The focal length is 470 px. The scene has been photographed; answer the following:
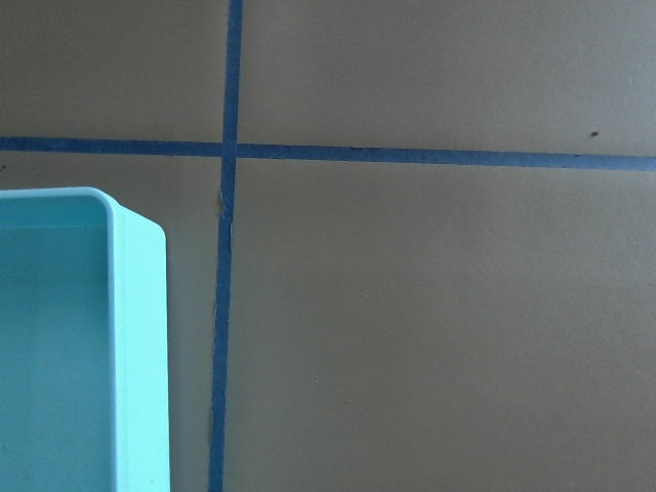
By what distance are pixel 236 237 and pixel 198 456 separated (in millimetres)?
156

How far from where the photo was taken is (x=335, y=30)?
34.6 centimetres

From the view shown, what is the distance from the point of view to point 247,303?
1.108ft

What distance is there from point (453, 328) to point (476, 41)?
0.688ft

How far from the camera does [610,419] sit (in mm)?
338

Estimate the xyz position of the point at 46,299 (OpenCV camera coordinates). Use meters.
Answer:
(-0.197, 0.039, 0.330)

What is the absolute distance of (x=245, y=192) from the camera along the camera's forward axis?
340 millimetres

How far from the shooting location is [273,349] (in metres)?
0.337

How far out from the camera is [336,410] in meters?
0.336

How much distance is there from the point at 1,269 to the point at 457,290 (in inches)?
12.68

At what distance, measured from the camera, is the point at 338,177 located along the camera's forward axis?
1.121 feet

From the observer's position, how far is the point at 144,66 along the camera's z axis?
34.3 cm

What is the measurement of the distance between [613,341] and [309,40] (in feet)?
1.016

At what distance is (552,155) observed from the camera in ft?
1.130

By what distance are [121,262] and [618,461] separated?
1.175ft

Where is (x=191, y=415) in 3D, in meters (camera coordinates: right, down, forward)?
(-0.097, 0.121, 0.334)

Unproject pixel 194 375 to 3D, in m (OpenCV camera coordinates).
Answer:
(-0.095, 0.093, 0.335)

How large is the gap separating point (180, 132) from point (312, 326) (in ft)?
0.551
